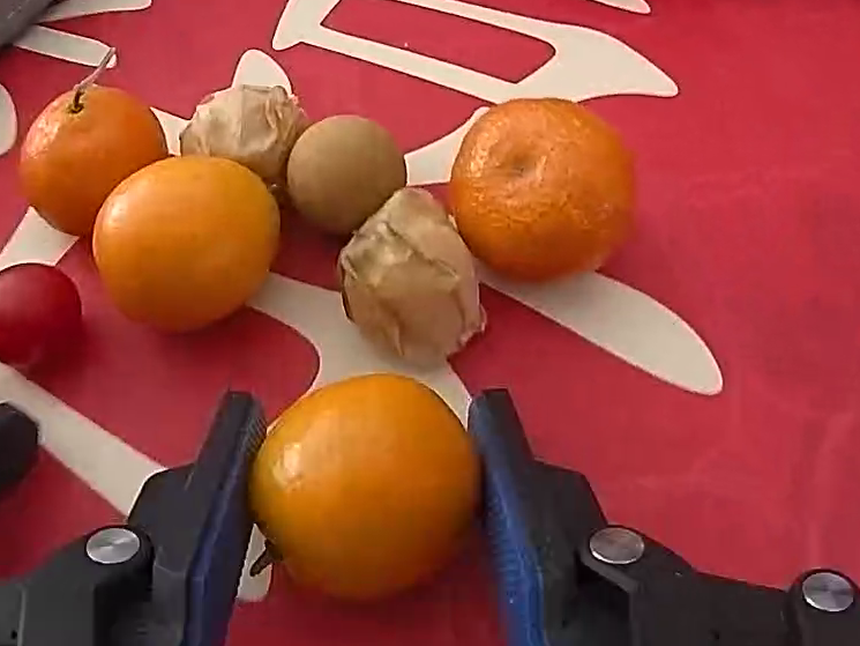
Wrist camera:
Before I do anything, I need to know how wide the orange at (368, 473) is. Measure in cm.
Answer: To grasp the orange at (368, 473), the gripper must open about 3.3 cm.
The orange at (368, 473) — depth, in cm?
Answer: Seen from the camera, the orange at (368, 473) lies at a depth of 9.2 cm.
